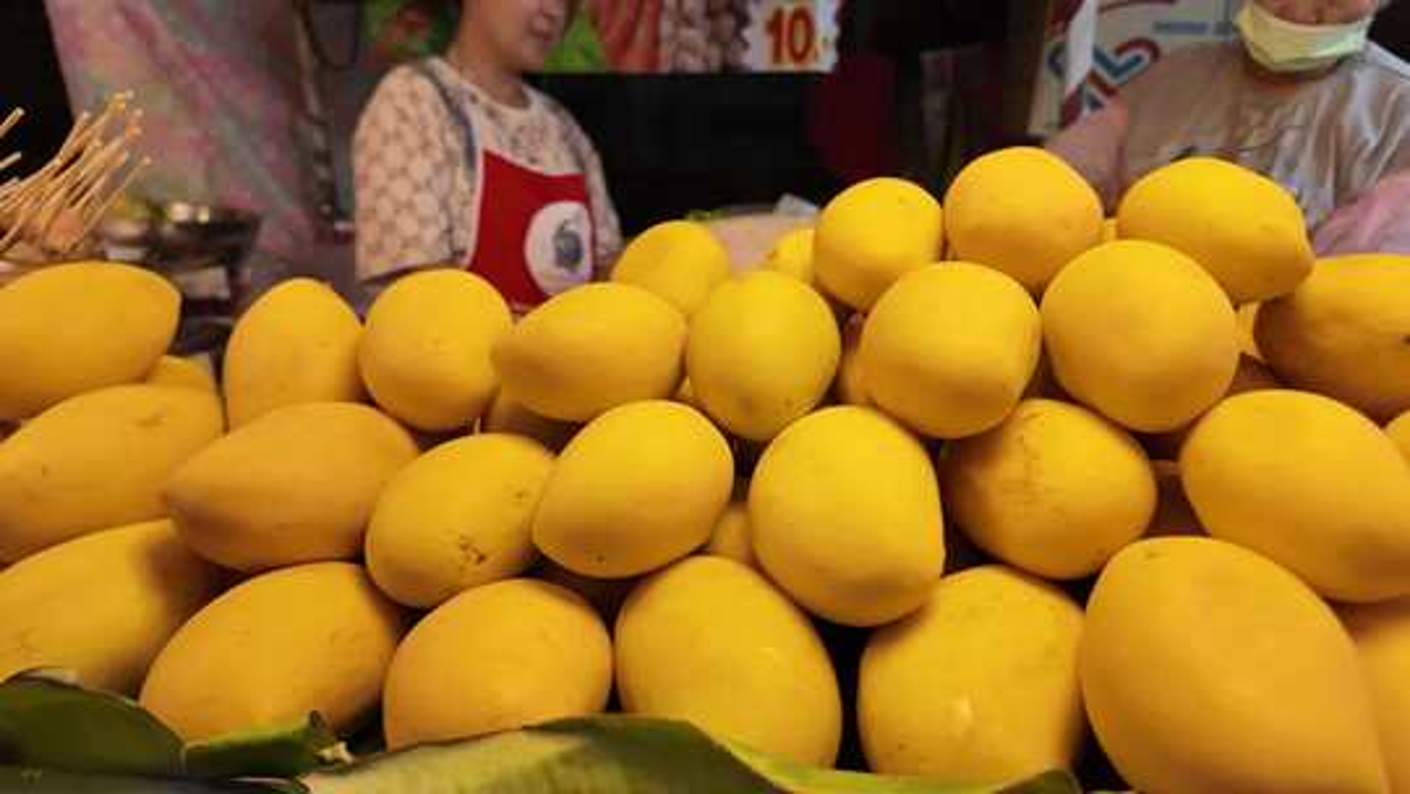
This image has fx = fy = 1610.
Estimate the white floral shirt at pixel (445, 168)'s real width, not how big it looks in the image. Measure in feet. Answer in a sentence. I'd say 1.3 ft.
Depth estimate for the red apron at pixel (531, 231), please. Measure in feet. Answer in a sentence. The red apron at pixel (531, 231) sits about 9.3 ft away.
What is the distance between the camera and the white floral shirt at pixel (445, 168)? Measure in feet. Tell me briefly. Looks like 8.9 ft.
